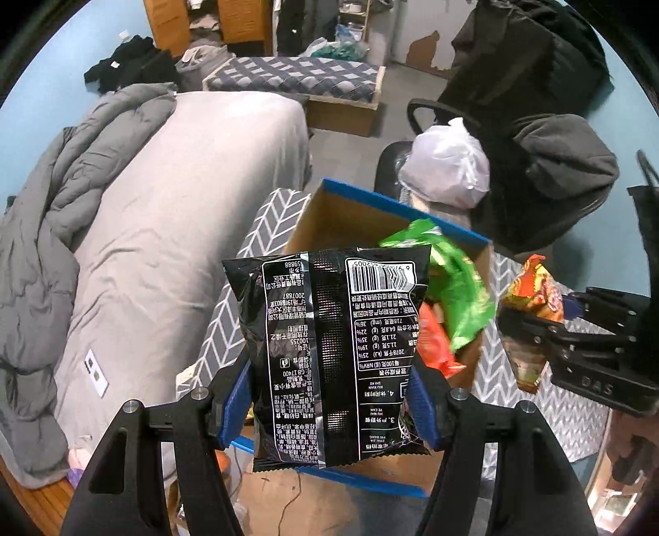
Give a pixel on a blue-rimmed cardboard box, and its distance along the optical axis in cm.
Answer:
(354, 194), 28.7 cm

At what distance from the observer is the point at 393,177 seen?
2.269 ft

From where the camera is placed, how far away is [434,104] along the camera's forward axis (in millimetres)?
642

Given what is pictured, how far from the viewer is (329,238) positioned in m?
0.367

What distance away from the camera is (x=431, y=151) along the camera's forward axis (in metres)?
0.553

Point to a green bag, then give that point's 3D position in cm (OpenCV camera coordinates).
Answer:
[457,280], at (11.6, 0.3, 20.4)

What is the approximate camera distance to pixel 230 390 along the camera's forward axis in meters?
0.076

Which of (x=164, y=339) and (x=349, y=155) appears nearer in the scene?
(x=164, y=339)

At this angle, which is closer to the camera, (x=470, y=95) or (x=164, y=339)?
(x=164, y=339)

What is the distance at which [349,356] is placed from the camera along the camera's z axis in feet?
0.306

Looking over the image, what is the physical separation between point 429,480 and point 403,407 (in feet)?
0.637

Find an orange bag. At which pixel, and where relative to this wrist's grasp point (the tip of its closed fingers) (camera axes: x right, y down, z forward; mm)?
(437, 342), offset (93, 20, 64)

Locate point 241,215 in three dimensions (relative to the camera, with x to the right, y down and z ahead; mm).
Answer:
(-271, -196, 742)

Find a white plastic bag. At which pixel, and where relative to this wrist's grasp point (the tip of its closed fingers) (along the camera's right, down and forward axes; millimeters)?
[449, 165], offset (307, -318, 410)

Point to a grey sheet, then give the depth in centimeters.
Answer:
(165, 206), 67.8 centimeters

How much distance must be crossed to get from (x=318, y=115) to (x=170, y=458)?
1.764 meters

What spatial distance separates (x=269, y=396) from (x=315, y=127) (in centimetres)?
166.4

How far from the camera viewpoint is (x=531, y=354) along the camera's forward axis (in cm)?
12.0

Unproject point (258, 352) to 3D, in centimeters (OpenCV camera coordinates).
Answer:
(-2.8, 3.0, 9.5)

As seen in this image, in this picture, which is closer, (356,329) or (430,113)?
(356,329)

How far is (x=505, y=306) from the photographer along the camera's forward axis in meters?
0.141

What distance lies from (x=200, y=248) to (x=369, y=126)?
1255 millimetres

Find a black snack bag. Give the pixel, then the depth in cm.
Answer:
(330, 351), 9.4 cm
